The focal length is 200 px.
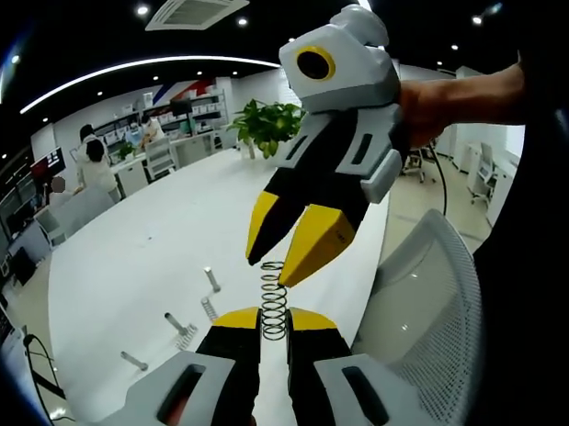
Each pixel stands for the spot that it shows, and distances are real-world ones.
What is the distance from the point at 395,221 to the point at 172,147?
3.24 metres

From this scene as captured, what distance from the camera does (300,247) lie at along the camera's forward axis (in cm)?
9.6

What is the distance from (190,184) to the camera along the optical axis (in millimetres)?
841

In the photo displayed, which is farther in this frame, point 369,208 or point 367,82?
point 369,208

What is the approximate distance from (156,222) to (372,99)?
68.8 cm

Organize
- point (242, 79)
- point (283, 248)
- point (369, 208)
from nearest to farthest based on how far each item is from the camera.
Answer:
1. point (283, 248)
2. point (369, 208)
3. point (242, 79)

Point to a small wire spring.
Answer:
[274,297]

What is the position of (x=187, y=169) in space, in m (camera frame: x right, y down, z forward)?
(-0.620, -0.285, 1.110)

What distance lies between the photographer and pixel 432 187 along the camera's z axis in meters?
2.45

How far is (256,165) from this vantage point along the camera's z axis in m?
0.97

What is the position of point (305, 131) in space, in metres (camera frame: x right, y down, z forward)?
(0.017, -0.065, 0.144)

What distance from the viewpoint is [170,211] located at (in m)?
0.62

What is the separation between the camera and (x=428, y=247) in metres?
0.24

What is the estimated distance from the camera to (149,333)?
0.765 ft

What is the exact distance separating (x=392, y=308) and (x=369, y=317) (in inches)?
1.61

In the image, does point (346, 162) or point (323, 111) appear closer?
point (346, 162)

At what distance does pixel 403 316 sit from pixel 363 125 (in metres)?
0.27

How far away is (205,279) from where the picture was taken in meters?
0.35
